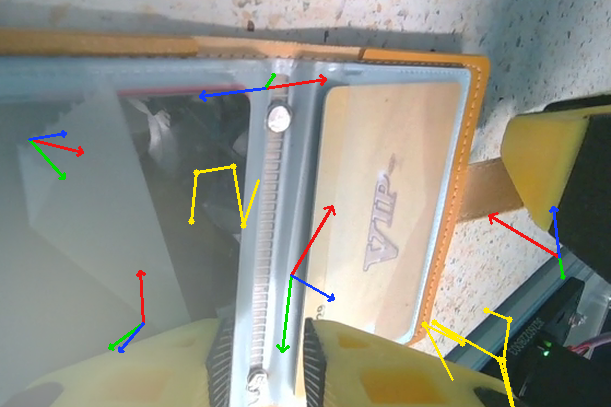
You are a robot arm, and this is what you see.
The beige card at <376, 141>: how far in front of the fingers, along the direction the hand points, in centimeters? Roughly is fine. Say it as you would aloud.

three centimetres

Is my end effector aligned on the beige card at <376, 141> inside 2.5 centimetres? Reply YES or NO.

NO

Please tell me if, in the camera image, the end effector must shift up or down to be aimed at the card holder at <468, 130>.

up

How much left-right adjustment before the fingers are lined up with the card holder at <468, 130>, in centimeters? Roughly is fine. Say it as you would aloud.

right: six centimetres

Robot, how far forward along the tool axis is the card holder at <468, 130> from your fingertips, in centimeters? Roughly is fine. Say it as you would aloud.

six centimetres

